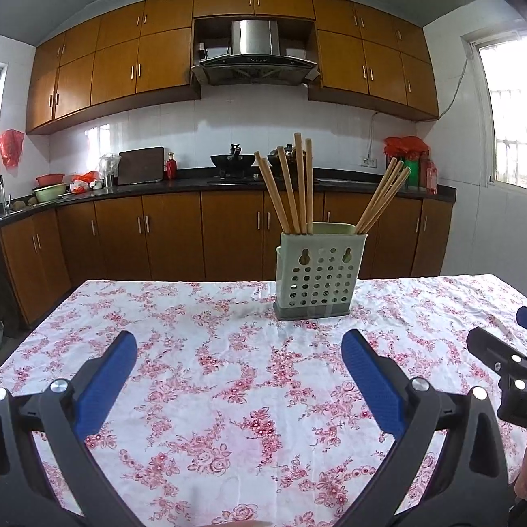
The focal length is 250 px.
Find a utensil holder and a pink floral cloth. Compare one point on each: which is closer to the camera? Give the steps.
Utensil holder: at (317, 273), depth ≈ 35.1 cm
Pink floral cloth: at (240, 414), depth ≈ 22.1 cm
Compare the depths: 22.1 < 35.1
Answer: pink floral cloth
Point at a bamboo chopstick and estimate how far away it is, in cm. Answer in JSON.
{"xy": [296, 227], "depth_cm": 31.6}
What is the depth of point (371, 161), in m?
1.811
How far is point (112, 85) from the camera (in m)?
1.284
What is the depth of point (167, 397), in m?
0.238
